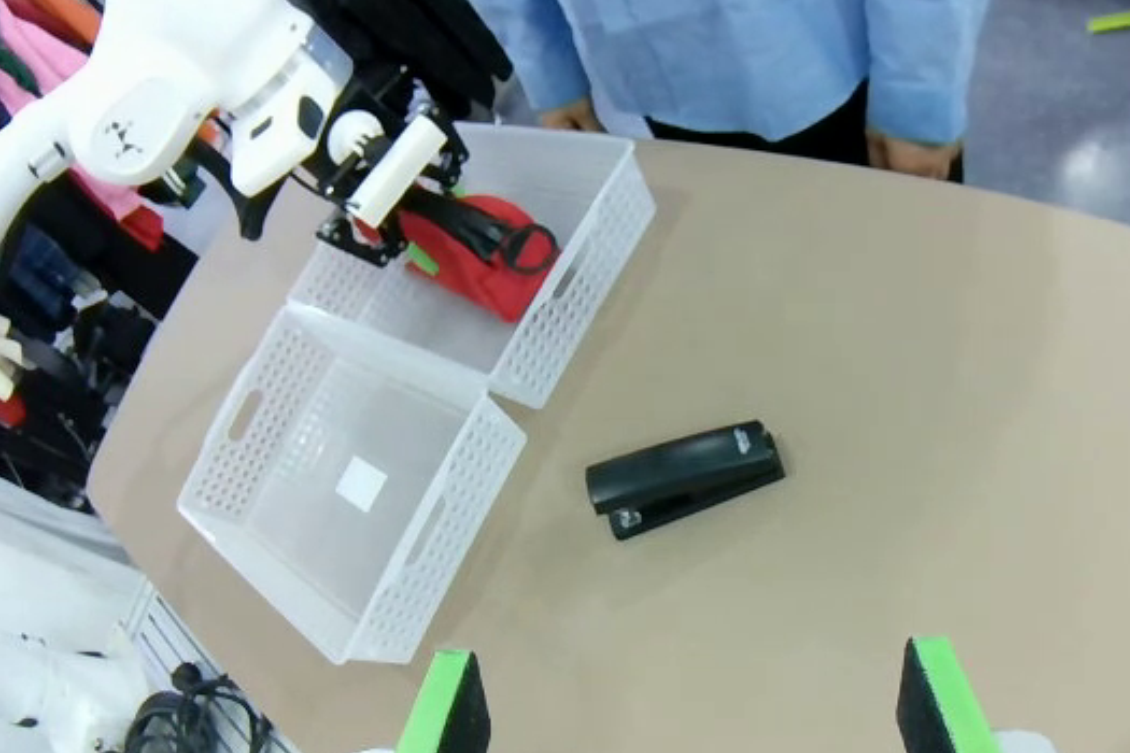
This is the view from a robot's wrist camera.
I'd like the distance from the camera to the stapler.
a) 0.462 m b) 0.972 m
a) 0.462 m

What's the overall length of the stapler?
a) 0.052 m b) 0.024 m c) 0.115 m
c) 0.115 m

